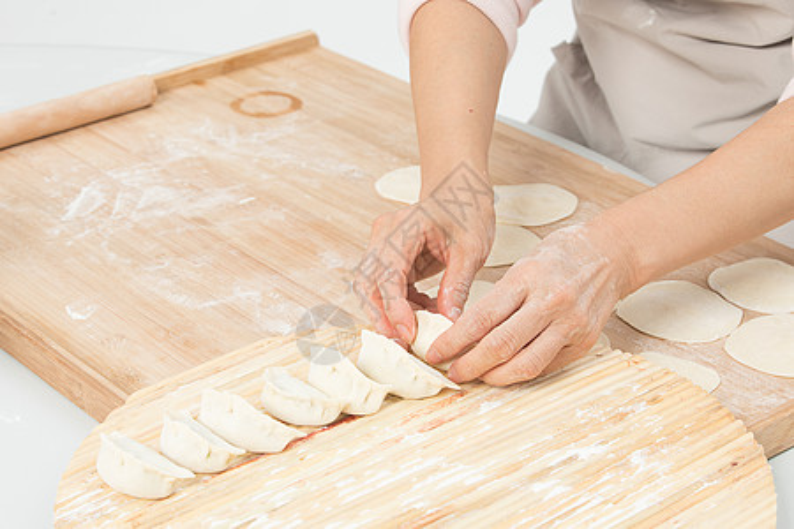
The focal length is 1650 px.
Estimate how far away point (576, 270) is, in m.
1.107
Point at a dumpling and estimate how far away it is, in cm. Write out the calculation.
Location: (244, 424)
Edges: (202, 402), (288, 443)
Span in the image = sqrt((288 - 202)**2 + (443 - 402)**2) = 95 px
True span ~ 6.0 cm
Distance from the camera = focal length * true span / span in the image = 1650 * 6.0 / 95 = 104.2 cm
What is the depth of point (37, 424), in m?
1.140
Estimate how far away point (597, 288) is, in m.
1.112
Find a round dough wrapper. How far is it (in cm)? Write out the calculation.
Location: (680, 312)
Edges: (618, 304), (740, 320)
Span in the image = sqrt((740 - 618)**2 + (320 - 304)**2) = 123 px
True span ~ 9.2 cm
Distance from the camera = focal length * true span / span in the image = 1650 * 9.2 / 123 = 123.4 cm
